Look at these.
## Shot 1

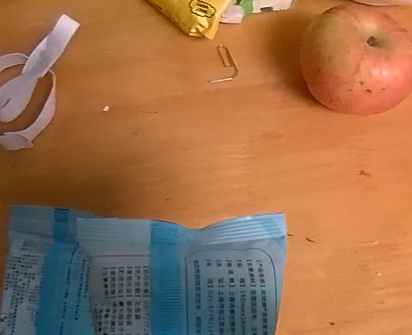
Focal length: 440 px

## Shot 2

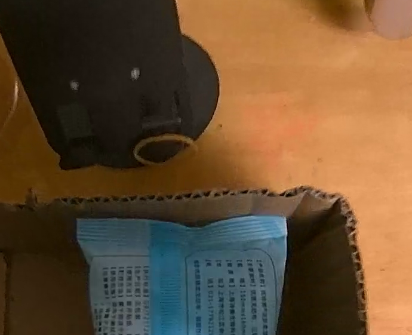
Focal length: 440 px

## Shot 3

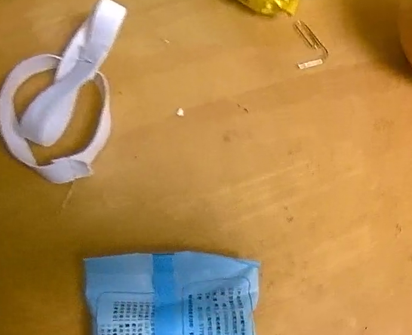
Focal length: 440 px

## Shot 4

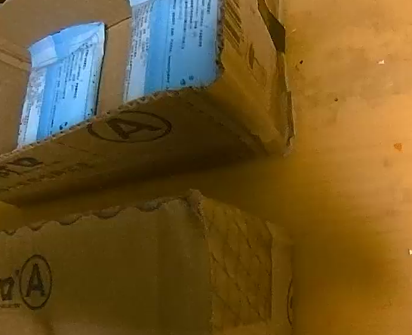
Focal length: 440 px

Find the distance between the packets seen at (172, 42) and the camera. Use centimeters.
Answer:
25
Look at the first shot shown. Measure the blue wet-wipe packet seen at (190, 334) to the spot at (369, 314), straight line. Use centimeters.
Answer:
17
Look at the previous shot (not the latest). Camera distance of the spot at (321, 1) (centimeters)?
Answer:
27
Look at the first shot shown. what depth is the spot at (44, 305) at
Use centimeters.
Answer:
24
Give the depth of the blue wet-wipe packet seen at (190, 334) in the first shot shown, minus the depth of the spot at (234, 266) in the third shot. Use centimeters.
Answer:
-7
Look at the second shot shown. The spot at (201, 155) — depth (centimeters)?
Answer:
23
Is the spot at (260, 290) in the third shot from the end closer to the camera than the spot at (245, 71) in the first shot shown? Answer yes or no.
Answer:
yes
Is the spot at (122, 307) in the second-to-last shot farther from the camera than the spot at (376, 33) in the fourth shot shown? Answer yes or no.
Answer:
no
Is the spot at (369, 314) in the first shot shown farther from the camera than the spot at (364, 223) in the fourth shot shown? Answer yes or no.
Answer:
yes
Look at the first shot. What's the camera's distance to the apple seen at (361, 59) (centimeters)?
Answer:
24
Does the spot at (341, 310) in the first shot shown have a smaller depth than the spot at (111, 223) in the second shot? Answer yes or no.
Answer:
no
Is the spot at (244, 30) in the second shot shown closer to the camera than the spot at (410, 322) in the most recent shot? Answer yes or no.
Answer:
no
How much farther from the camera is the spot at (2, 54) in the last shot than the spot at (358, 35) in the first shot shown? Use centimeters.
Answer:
8
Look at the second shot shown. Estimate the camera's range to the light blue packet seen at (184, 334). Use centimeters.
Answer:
12
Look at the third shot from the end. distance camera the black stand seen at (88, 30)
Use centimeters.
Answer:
16
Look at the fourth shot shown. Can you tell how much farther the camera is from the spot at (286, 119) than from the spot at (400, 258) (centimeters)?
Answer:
4
